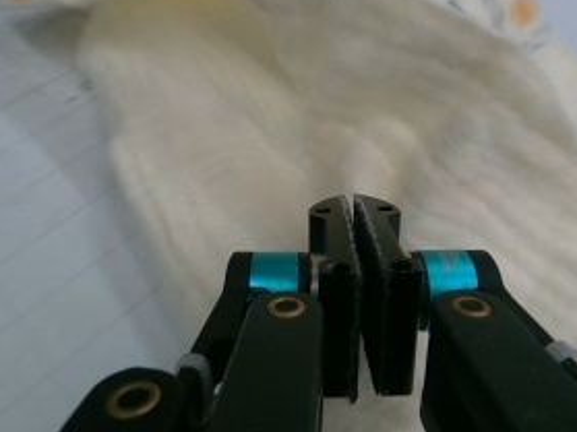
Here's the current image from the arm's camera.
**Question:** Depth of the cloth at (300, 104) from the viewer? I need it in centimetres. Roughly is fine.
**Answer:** That's 16 cm.

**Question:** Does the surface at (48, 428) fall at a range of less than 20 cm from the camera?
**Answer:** yes

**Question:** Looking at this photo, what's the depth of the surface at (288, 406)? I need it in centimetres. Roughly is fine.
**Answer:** It's about 5 cm away.

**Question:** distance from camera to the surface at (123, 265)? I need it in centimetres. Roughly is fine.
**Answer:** About 13 cm.

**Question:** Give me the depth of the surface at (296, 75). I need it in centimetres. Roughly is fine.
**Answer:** Estimated at 17 cm.

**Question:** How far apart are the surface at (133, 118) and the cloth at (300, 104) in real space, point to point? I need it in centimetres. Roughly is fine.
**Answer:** It comes to 6 cm.

